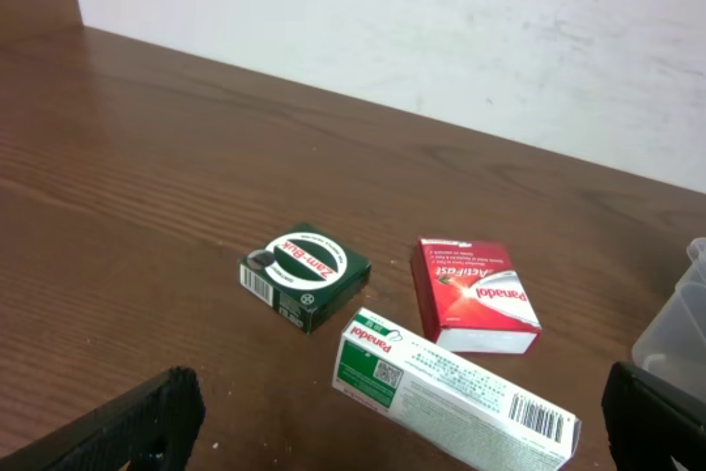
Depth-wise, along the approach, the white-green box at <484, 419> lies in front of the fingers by 71 mm.
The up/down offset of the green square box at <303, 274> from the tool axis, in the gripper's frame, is 73 mm down.
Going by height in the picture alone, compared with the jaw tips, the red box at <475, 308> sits higher.
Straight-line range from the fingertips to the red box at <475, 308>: 194 mm.
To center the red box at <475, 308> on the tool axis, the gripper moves 54 mm to the right and 94 mm down.
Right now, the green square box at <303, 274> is 193 mm from the gripper tips.
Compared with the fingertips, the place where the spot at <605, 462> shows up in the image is lower.
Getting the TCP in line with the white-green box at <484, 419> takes 44 mm to the right and 93 mm down.
